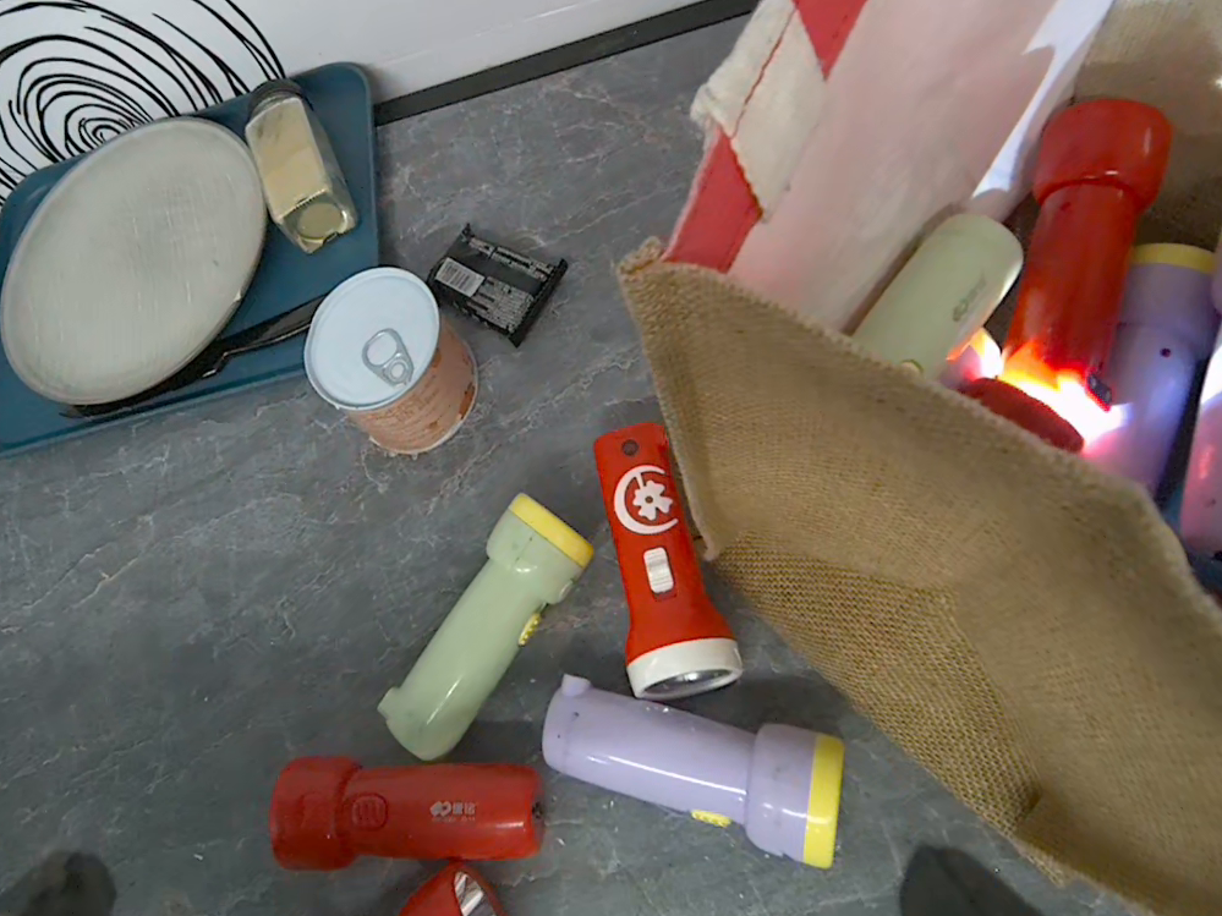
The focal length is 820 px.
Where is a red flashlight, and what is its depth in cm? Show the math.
Location: (432, 812)
Endpoints: (270, 813), (540, 813)
Size in pixels = 540 - 270 = 270 px
True size ≈ 12.2 cm
Distance = focal length × true size / size in pixels = 820 × 12.2 / 270 = 37.1 cm
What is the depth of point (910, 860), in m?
0.328
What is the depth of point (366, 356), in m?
0.418
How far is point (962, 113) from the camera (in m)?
0.308
